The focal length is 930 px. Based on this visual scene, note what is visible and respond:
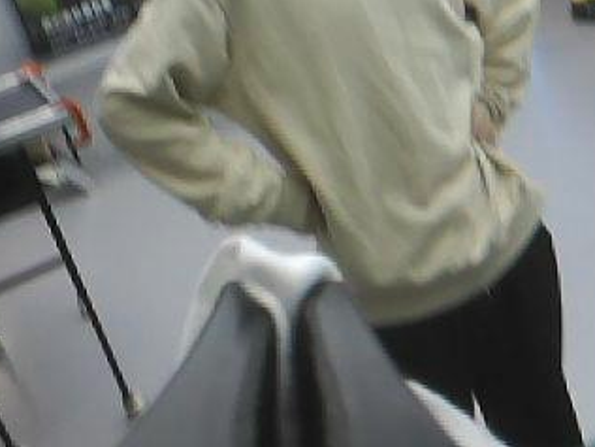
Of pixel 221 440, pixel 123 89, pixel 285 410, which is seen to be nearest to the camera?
pixel 221 440

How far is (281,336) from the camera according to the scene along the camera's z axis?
0.110 m

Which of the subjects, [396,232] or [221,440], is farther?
[396,232]

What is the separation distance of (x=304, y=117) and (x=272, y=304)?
36.98 inches

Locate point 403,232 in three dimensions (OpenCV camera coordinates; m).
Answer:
(0.125, 0.010, 1.103)

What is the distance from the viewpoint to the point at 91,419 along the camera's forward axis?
3332 mm

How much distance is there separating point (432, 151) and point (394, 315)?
22.0 centimetres

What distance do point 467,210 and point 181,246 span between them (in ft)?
10.778

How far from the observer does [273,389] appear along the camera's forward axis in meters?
0.105

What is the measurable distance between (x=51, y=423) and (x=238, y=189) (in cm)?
260.2

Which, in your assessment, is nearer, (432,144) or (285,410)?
(285,410)

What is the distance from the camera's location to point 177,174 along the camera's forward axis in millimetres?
1029

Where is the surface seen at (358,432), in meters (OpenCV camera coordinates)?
(0.005, 0.018, 0.084)

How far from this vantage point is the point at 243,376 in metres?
0.093

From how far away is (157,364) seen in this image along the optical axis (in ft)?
11.173

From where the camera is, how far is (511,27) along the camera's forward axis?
43.03 inches

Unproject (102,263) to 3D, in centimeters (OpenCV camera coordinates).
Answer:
(-92.4, 18.4, 446.8)

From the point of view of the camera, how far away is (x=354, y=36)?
3.290ft

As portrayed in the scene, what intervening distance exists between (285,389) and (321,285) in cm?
1.3

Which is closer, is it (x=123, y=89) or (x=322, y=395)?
(x=322, y=395)

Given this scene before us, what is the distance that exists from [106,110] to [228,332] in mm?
937

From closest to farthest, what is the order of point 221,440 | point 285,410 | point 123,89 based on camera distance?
point 221,440
point 285,410
point 123,89

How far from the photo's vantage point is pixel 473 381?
1299 mm
